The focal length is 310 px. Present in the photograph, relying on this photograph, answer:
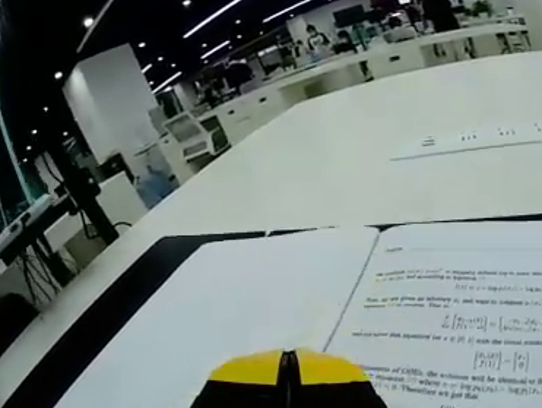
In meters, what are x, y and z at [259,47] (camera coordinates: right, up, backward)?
(-0.237, 2.909, -5.211)

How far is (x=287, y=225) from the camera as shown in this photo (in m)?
0.264

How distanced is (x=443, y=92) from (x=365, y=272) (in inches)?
16.99

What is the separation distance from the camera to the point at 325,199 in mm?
277

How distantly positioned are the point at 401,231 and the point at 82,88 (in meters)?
4.967

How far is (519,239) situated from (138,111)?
16.235 feet

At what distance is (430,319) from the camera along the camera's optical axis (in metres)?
0.112

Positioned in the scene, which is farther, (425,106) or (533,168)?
(425,106)

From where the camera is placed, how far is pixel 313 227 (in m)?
0.243

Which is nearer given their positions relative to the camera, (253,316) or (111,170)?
(253,316)

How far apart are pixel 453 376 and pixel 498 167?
18.5 centimetres

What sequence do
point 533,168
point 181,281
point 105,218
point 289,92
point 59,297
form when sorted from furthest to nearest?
point 289,92
point 105,218
point 59,297
point 181,281
point 533,168

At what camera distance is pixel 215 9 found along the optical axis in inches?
186.17

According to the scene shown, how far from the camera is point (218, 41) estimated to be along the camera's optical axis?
212.30 inches

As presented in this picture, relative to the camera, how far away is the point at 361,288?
0.149 meters

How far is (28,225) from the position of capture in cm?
31.3

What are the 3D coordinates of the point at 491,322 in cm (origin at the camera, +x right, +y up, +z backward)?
(8.8, -4.6, -9.3)

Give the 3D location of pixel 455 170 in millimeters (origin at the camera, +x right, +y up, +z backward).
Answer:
(152, 30, -222)

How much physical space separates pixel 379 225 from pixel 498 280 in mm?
103

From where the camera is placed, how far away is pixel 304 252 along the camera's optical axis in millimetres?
206

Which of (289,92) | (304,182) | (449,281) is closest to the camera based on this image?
(449,281)

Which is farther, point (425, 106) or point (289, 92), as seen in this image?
point (289, 92)

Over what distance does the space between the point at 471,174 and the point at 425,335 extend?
0.158m
